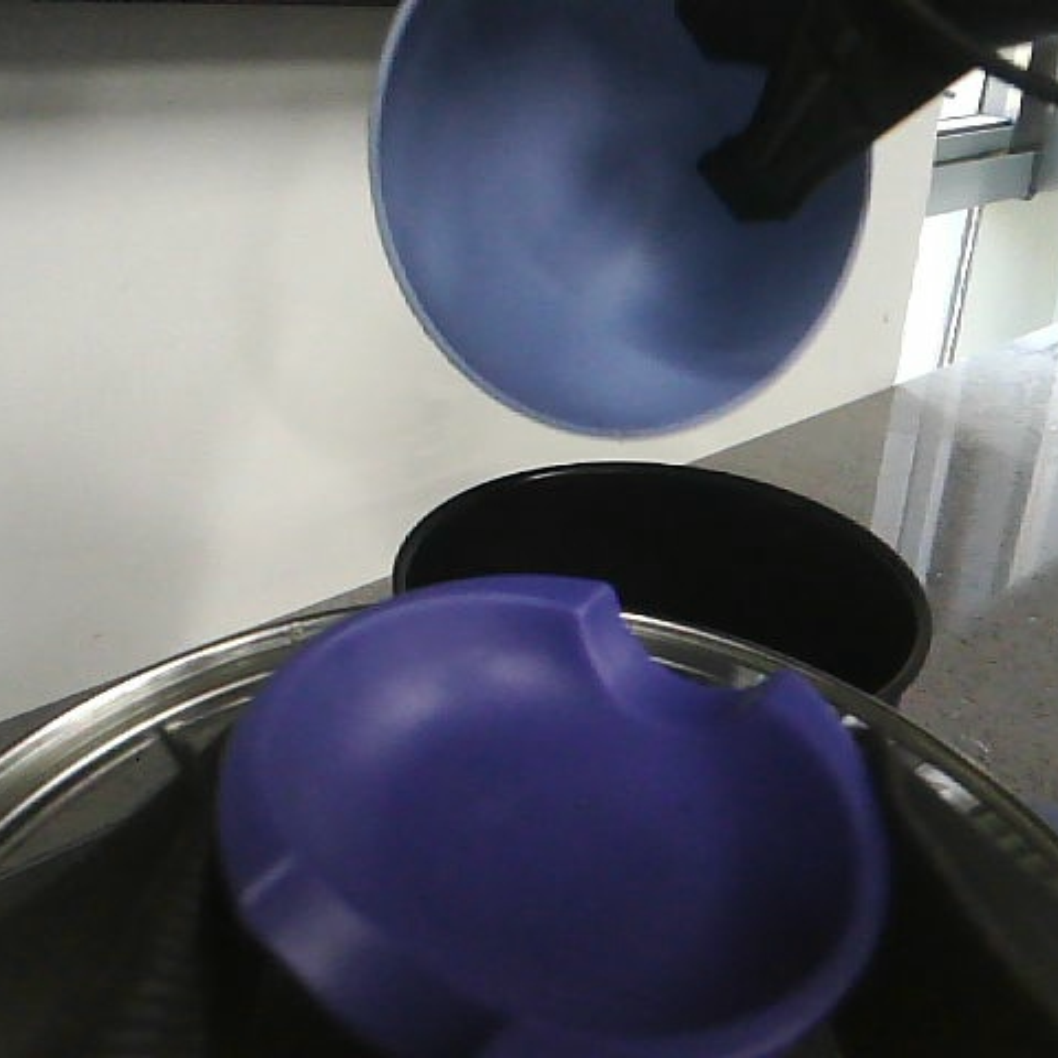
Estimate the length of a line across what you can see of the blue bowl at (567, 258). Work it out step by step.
Real span ≈ 14.2 cm
Edge pixels: (378, 217), (860, 217)
Span in the image = 860 − 378 = 482 px
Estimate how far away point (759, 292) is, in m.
0.345
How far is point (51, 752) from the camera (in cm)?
15.7
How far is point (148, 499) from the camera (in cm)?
50.2
